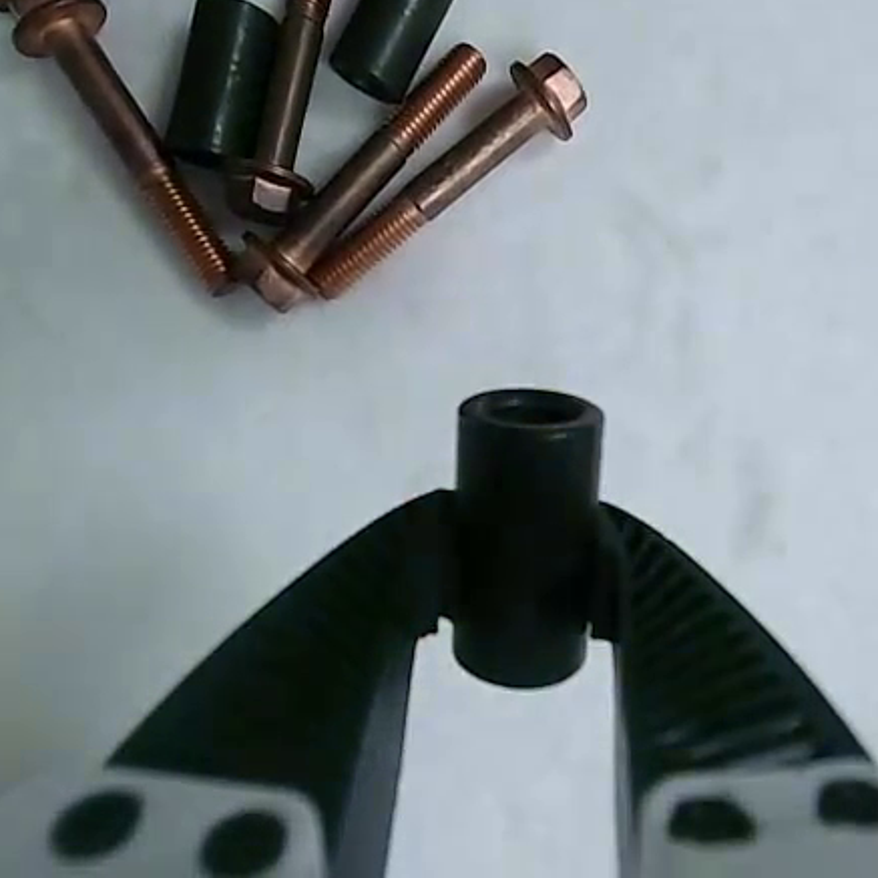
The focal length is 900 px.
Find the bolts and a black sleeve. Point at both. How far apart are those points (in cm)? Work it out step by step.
Bolts: pixel (394, 165), depth: about 20.3 cm
Black sleeve: pixel (525, 495), depth: about 12.4 cm
Gap across the image: about 7.2 cm
Depth gap = 20.3 - 12.4 = 7.9 cm
Straight-line distance = sqrt(gap across the image^2 + depth gap^2) = sqrt(7.2^2 + 7.9^2) = 10.7 cm
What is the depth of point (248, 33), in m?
0.195
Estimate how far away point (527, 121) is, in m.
0.203
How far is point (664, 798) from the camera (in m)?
0.079
